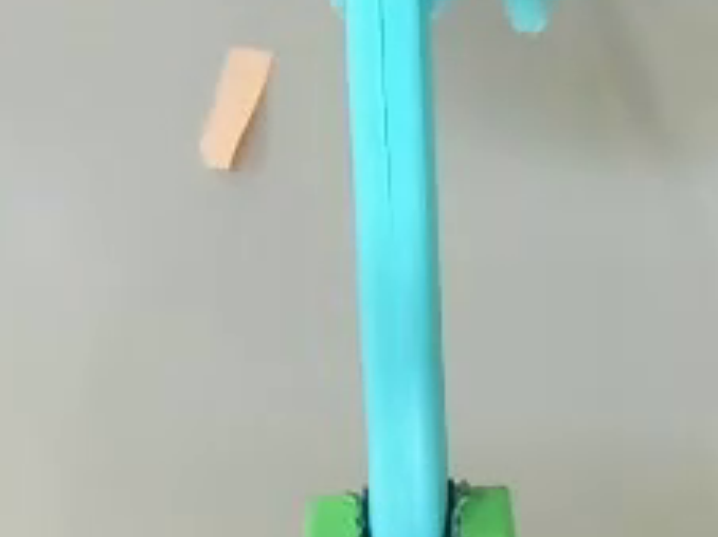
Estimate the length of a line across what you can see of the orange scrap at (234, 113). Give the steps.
True span ≈ 5.0 cm
Opposite edges: (217, 170), (254, 49)
Apparent span = √((254 − 217)² + (170 − 49)²) = 127 px
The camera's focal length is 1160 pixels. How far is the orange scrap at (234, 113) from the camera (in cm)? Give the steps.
Depth = focal length × true span / apparent span = 1160 × 5.0 / 127 = 45.7 cm
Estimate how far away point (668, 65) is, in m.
0.390
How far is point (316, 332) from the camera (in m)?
0.430
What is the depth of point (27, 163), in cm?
48.9
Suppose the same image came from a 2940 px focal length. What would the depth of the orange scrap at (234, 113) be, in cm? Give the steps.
Depth = focal length × true span / apparent span = 2940 × 5.0 / 127 = 115.7 cm
